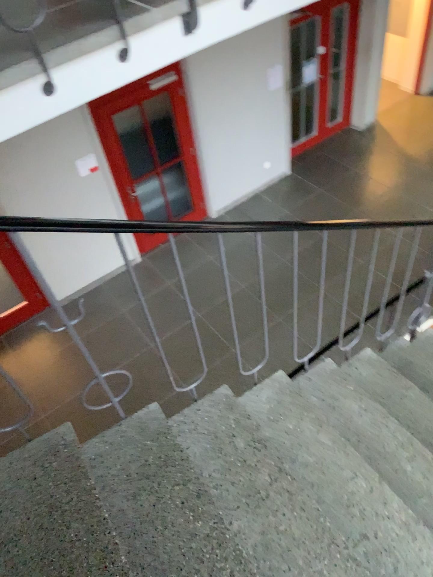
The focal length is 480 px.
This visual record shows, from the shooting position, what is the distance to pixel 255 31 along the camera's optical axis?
190 cm

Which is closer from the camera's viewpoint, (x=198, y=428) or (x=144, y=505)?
(x=144, y=505)

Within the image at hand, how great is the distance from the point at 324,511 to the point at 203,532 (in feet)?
1.55

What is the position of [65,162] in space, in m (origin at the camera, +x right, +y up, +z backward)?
(-1.56, 1.25, -4.97)

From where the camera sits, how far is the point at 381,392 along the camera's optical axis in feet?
7.72

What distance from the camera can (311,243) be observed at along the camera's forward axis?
1742mm

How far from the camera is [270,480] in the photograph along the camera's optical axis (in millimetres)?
1705

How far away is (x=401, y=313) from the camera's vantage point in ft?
8.70

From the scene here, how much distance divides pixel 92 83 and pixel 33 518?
54.9 inches

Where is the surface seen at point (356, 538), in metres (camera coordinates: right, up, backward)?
(0.48, -0.87, -1.63)

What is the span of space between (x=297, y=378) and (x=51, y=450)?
1.14m

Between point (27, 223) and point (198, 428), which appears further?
point (198, 428)

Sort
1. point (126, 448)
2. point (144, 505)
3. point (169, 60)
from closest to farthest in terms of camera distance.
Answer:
point (144, 505) → point (126, 448) → point (169, 60)

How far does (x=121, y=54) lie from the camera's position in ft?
5.40

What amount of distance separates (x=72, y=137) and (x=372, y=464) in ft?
13.8

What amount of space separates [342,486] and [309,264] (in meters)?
0.84

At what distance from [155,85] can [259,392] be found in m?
1.33

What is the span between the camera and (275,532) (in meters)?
1.56

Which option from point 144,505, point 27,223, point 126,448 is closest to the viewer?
point 27,223

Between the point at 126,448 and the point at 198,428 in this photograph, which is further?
the point at 198,428

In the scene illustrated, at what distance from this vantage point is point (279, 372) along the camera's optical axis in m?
2.12

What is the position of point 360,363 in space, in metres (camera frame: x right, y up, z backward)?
(0.76, -0.42, -2.49)

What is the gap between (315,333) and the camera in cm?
207
